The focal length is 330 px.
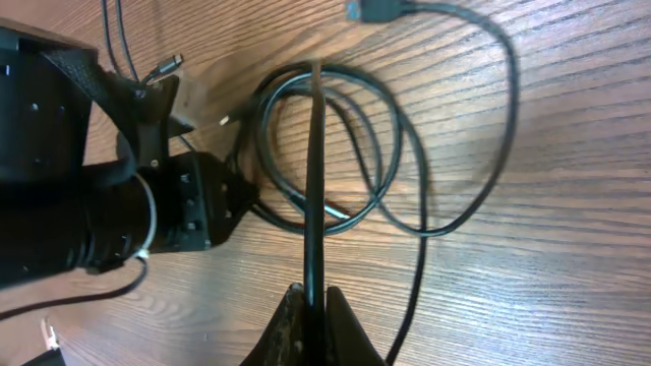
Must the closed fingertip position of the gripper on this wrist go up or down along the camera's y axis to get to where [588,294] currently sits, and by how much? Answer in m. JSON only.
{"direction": "down", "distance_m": 0.033}

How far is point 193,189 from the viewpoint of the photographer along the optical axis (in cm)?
21.5

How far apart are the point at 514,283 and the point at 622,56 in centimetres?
14.3

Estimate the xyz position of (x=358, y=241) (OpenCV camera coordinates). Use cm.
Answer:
(3.0, 4.9, 27.3)

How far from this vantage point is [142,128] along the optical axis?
0.698ft

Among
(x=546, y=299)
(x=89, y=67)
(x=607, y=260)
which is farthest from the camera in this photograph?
(x=546, y=299)

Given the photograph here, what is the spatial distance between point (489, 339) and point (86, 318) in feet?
2.442

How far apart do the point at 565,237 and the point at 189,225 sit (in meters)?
0.235

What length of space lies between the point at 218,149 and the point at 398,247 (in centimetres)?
19.9

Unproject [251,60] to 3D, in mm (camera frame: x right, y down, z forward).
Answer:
(-61, -104, 283)

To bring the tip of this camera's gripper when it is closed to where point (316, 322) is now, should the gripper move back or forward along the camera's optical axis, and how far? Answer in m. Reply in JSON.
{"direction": "back", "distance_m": 0.022}

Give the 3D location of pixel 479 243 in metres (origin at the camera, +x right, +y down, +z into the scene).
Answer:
(0.106, 0.042, 0.223)

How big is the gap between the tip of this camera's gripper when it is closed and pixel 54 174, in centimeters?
14.2

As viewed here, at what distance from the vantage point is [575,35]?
0.171m

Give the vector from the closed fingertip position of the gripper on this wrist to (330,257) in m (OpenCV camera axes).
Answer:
(0.007, 0.033, 0.198)

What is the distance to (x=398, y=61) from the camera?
0.722 ft

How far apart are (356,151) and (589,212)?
0.149 metres

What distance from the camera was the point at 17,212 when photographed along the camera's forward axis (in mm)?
148

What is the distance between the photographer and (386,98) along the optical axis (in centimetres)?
23.1

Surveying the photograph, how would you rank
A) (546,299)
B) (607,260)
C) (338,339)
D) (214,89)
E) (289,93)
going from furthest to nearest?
(214,89)
(289,93)
(546,299)
(607,260)
(338,339)

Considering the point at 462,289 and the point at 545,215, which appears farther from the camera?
the point at 462,289

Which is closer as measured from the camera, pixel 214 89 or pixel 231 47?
pixel 231 47

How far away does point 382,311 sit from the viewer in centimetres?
27.8

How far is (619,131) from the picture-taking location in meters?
0.171

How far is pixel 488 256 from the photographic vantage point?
0.222 metres

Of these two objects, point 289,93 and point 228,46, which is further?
point 228,46

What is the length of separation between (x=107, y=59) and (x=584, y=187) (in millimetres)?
482
